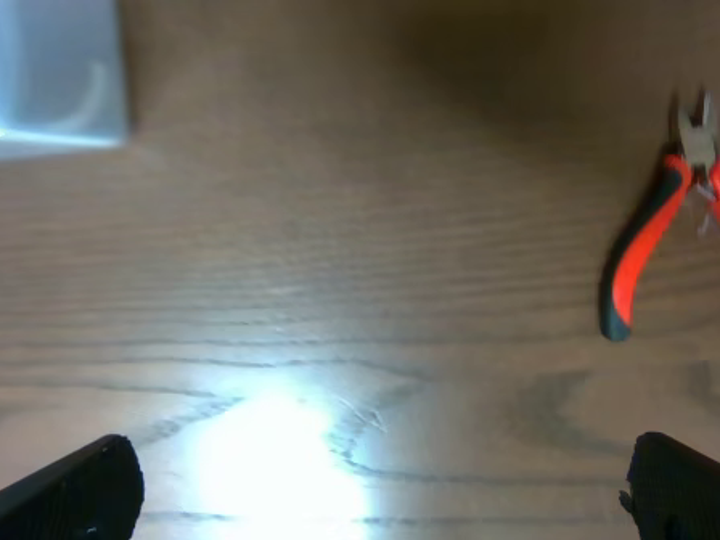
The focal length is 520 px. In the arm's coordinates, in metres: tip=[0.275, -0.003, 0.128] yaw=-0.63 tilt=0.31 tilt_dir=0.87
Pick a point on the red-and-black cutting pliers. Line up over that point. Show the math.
Red-and-black cutting pliers: at (695, 167)
Spot straight below the gripper: (368, 326)
Error right in the picture ≈ 0.137 m
Error up in the picture ≈ 0.072 m
Picture right, in the arm's axes = (cos(yaw), sin(yaw)) = (cos(-0.63), sin(-0.63)) = (0.808, -0.589)
Picture up, in the arm's axes = (-sin(yaw), cos(yaw)) = (0.589, 0.808)
Move = error right × picture right + error up × picture up = 0.137 × (0.808, -0.589) + 0.072 × (0.589, 0.808) = (0.153, -0.023) m
Goal = tip + move = (0.275, -0.003) + (0.153, -0.023) = (0.428, -0.026) m
Distance to move = √(0.153² + (-0.023)²) = 0.155 m
Already lined up (within 0.02 m)? 0.155 ≥ 0.02, so no
